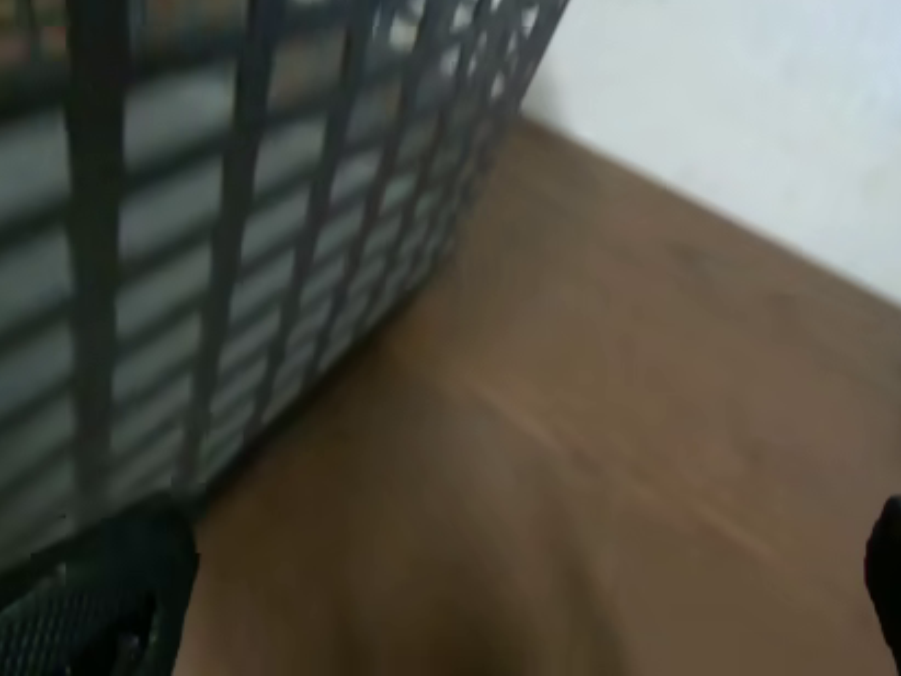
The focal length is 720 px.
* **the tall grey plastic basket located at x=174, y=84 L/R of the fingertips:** Left
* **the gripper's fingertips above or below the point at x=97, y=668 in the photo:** Above
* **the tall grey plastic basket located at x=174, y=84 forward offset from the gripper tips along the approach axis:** 5 centimeters
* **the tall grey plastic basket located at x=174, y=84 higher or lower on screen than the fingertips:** Higher
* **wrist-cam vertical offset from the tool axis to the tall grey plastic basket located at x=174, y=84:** Up by 5 centimeters
